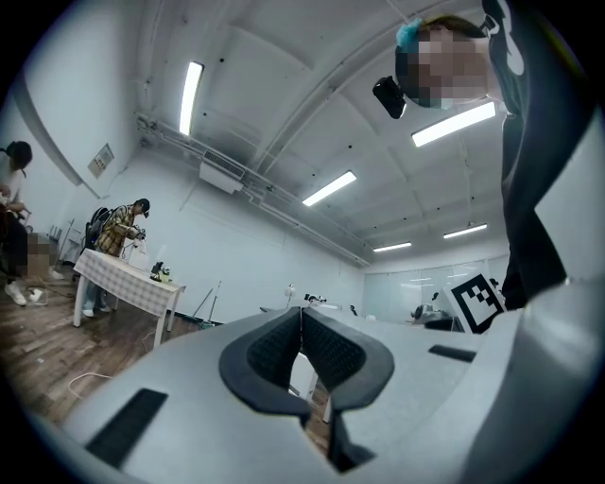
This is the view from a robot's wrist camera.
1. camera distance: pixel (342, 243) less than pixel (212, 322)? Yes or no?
no
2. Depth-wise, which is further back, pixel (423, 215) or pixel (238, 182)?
pixel (423, 215)
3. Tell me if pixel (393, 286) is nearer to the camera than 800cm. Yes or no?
yes
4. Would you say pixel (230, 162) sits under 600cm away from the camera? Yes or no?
yes
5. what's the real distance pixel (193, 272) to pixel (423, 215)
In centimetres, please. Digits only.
621
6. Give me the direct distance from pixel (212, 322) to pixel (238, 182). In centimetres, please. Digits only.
297
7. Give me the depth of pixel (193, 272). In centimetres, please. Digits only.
244
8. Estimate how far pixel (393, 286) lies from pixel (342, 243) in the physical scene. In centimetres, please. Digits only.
250
